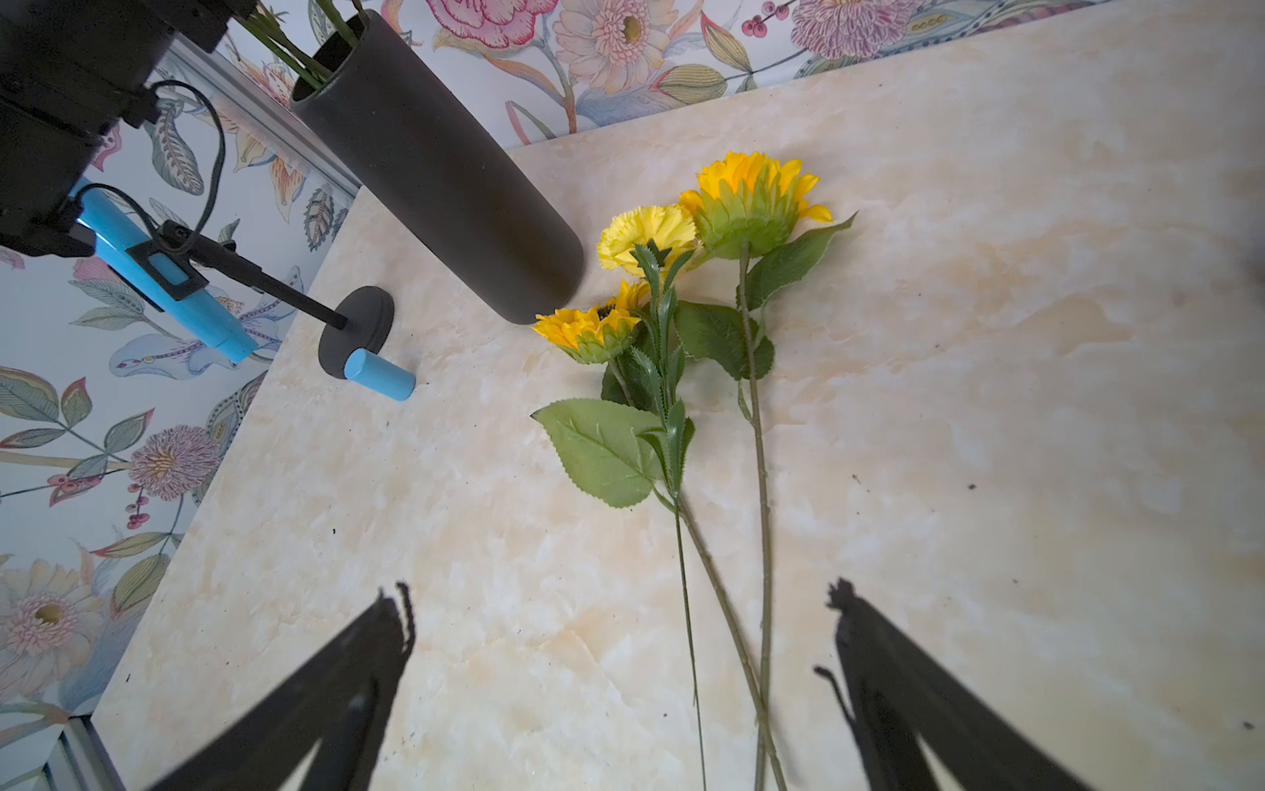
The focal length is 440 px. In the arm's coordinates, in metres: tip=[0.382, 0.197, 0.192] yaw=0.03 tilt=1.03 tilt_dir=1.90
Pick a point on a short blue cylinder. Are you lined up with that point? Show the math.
Short blue cylinder: pixel (380, 373)
Spot straight below the gripper: (767, 634)
Gap right in the image ~ -0.320 m
Gap up in the image ~ 0.203 m
Image right, in the arm's axes = (cos(yaw), sin(yaw)) = (cos(0.03), sin(0.03)) = (1.000, 0.030)
Image up, in the arm's axes = (-sin(yaw), cos(yaw)) = (-0.030, 1.000)
Move = gap right * image right + gap up * image up = -0.320 * (1.000, 0.030) + 0.203 * (-0.030, 1.000) = (-0.326, 0.193) m
New position = tip + move = (0.382, 0.197) + (-0.326, 0.193) = (0.056, 0.390) m
Distance to move = sqrt((-0.326)**2 + 0.193**2) = 0.379 m
Lined up (within 0.02 m)? 0.379 >= 0.02, so no
